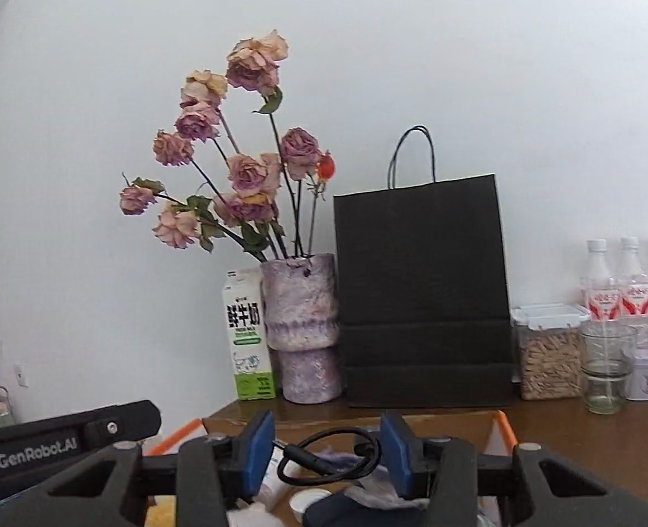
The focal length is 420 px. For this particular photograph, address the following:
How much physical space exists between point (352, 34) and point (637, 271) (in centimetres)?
65.9

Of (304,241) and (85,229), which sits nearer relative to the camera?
(304,241)

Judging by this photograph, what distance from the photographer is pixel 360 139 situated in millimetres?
727

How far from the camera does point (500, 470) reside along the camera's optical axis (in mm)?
82

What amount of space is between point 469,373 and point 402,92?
1.608 ft

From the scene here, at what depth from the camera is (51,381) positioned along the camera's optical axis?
1164mm

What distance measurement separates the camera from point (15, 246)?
1193 mm

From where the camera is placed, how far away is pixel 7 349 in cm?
128.9

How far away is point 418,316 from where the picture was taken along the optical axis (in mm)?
593

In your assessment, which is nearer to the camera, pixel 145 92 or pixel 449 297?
pixel 449 297

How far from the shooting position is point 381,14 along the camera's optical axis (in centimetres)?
69.9

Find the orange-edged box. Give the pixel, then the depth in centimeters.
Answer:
(506,429), 30.8 centimeters

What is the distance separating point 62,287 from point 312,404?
0.91m

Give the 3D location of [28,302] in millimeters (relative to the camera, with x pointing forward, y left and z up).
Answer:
(1181, 1031, -96)

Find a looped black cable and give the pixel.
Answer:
(333,457)

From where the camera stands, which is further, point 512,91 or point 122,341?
point 122,341

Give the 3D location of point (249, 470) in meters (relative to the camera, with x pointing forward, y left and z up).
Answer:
(0.086, 0.017, -0.047)

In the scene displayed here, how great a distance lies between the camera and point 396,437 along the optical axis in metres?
0.10

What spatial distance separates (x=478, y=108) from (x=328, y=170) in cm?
31.9
